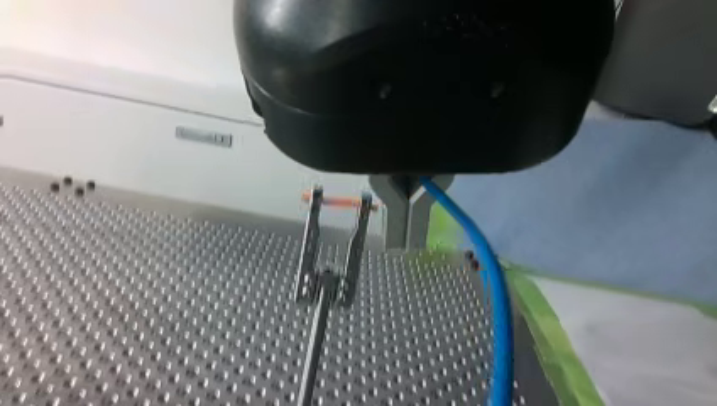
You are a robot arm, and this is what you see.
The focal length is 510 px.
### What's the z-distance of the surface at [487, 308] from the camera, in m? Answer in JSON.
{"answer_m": 0.550}

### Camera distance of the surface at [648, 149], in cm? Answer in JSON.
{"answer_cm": 103.8}

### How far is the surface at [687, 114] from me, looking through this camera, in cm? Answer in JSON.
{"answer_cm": 106.5}

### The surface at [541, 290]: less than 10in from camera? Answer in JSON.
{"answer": false}

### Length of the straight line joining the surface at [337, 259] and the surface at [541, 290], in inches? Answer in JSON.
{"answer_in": 10.1}

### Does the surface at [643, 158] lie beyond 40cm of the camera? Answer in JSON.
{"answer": true}

